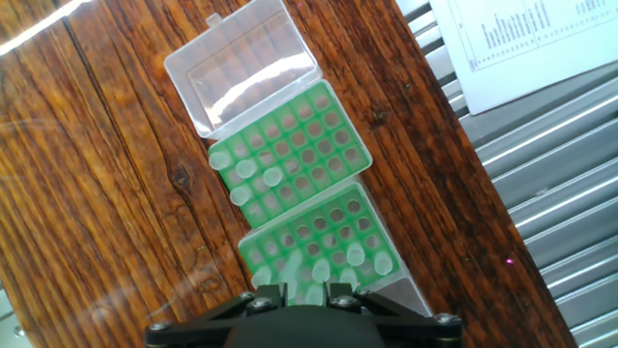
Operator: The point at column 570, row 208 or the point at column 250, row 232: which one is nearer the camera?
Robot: The point at column 250, row 232
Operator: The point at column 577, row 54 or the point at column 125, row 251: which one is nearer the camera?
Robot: The point at column 577, row 54
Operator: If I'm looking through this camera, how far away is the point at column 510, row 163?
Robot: 491 millimetres
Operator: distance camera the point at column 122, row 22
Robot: 522 millimetres
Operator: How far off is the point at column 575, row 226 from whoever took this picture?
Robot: 491 millimetres
